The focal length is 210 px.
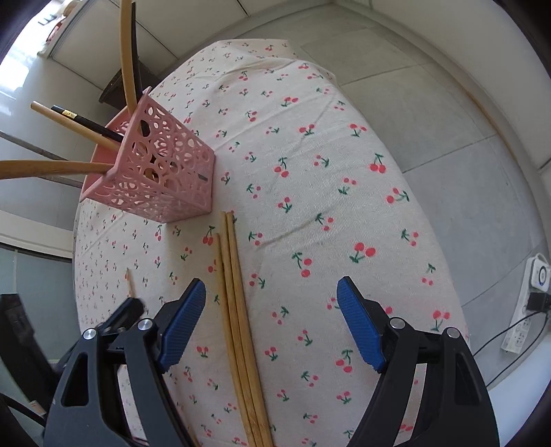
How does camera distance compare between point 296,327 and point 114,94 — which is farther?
point 114,94

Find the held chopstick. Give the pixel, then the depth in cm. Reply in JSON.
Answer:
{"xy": [128, 281], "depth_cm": 22.5}

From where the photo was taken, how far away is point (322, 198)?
150 millimetres

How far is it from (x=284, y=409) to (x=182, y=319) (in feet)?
0.41

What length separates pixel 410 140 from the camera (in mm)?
366

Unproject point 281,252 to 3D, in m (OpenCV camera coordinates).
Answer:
(0.007, 0.019, 0.154)

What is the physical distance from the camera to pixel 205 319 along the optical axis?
168 millimetres

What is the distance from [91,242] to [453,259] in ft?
2.31

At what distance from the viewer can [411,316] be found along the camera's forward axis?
0.355ft

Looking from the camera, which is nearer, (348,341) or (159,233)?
(348,341)

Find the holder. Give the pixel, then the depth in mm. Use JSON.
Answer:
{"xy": [161, 171], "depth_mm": 133}

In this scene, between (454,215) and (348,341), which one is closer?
(348,341)

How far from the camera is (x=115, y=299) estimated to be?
23.4cm

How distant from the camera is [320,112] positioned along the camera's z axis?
166 millimetres

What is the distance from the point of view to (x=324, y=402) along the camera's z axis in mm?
115

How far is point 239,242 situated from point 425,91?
60.2 cm

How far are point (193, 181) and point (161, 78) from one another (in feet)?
3.62

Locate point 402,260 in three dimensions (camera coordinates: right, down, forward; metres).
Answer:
(0.085, 0.022, 0.119)

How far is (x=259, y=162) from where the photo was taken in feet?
0.58
